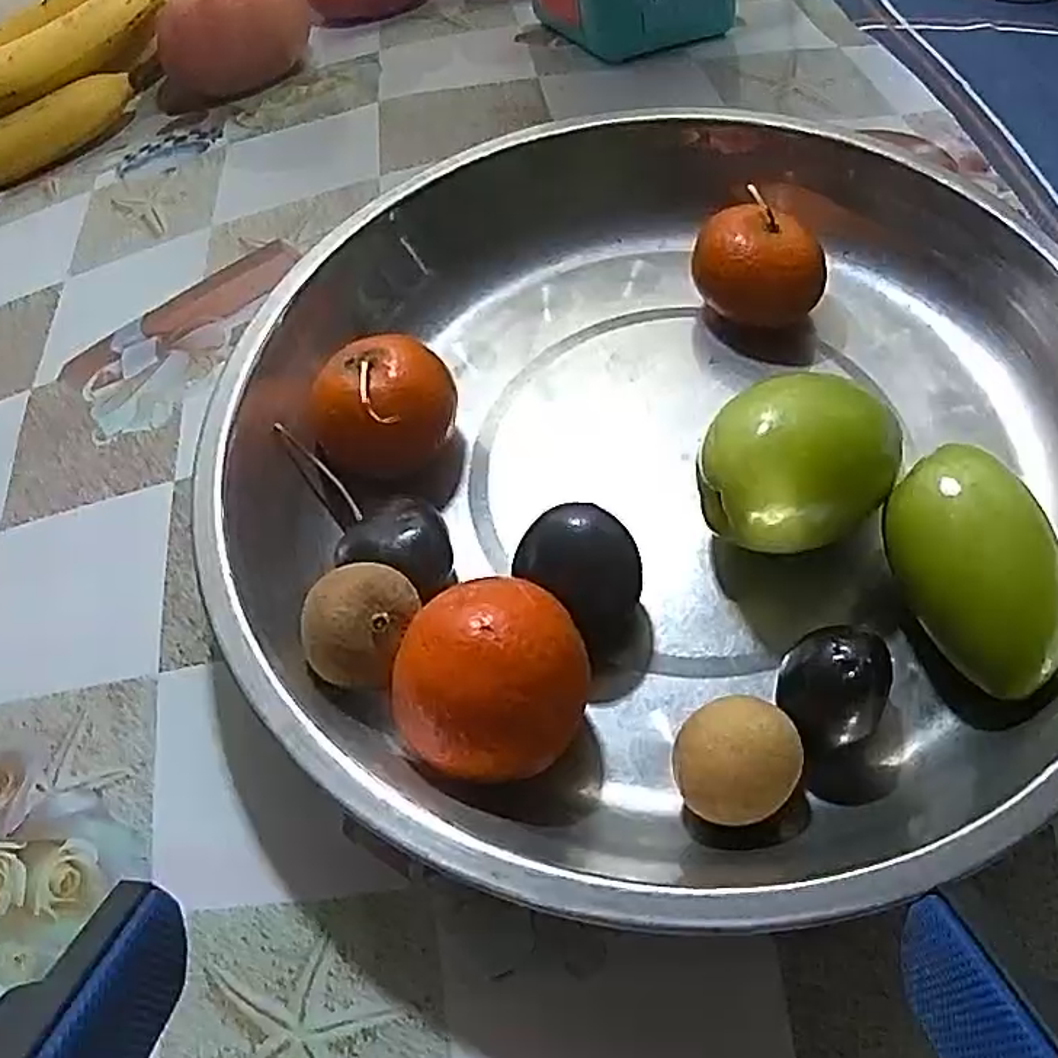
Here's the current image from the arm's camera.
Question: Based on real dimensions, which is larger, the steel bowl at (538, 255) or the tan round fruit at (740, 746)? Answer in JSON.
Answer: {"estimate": "steel bowl"}

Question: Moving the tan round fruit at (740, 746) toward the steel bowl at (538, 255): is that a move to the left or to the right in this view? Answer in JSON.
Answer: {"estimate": "left"}

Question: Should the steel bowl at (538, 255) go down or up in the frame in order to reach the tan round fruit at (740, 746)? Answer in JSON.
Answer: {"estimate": "down"}

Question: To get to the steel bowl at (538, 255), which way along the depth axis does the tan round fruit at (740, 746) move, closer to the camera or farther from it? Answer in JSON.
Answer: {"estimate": "farther"}

